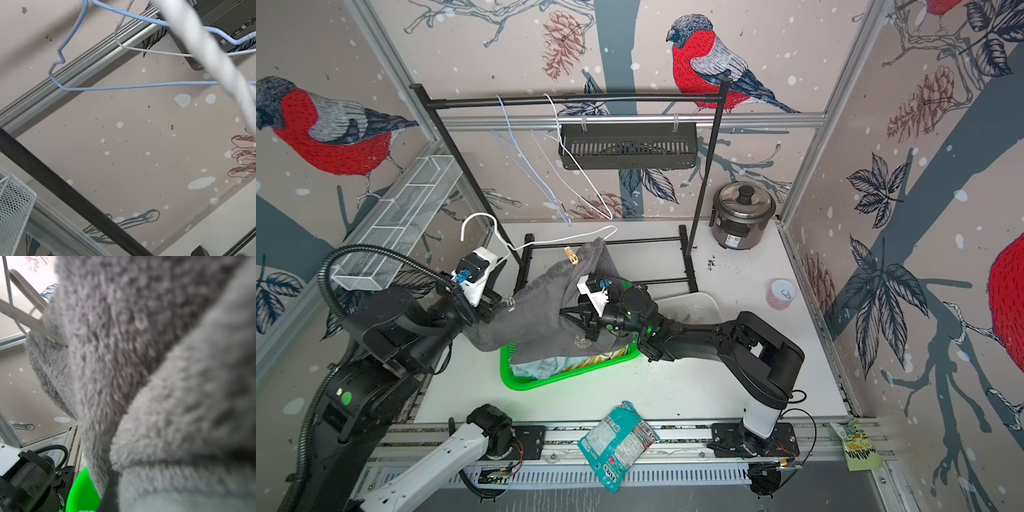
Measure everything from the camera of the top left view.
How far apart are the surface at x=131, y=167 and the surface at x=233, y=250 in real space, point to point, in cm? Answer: 27.2 cm
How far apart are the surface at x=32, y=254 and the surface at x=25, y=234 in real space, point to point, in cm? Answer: 3.8 cm
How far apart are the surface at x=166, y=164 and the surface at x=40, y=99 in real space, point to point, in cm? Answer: 28.0 cm
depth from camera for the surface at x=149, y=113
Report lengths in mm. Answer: 698 mm
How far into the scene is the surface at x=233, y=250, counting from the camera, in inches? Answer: 24.1 in
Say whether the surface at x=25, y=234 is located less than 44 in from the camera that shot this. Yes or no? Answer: Yes
